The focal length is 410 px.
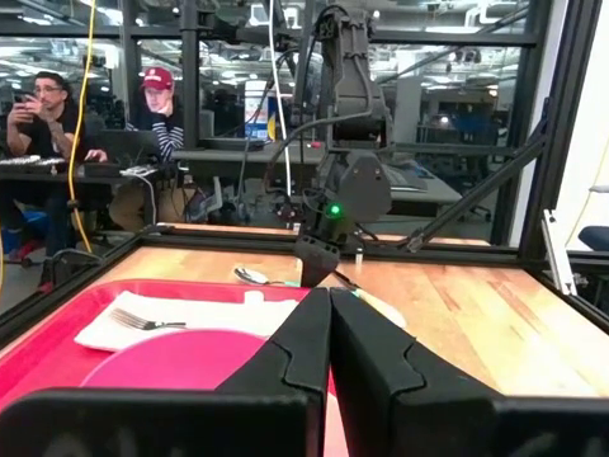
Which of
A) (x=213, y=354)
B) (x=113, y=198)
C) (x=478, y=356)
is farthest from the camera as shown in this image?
(x=113, y=198)

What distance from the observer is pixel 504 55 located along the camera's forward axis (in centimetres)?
347.9

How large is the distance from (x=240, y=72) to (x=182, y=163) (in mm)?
2334

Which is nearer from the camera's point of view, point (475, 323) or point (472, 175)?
point (475, 323)

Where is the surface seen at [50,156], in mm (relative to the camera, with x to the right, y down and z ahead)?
(-1778, -501, 2746)

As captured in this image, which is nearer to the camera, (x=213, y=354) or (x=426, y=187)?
(x=213, y=354)

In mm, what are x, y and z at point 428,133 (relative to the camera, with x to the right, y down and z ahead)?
(1063, -818, 3629)

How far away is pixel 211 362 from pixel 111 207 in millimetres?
2808

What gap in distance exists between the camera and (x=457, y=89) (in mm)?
3564

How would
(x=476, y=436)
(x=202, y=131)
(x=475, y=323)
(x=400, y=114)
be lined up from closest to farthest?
(x=476, y=436) < (x=475, y=323) < (x=202, y=131) < (x=400, y=114)

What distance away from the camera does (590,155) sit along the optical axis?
257.0 centimetres

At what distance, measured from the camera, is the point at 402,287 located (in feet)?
2.16

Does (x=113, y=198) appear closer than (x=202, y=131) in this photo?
No

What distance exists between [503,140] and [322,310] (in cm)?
401.9

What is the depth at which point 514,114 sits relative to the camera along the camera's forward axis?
11.745ft

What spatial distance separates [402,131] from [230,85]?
4.975 ft

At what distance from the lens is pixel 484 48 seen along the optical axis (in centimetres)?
347.9

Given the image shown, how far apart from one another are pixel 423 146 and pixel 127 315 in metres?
3.49

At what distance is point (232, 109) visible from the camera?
3.34 m

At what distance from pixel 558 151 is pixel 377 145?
0.39 meters

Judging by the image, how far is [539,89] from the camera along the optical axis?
10.857 ft

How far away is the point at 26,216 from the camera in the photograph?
9.989ft

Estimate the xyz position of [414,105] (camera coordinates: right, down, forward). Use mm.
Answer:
(932, -1049, 3584)
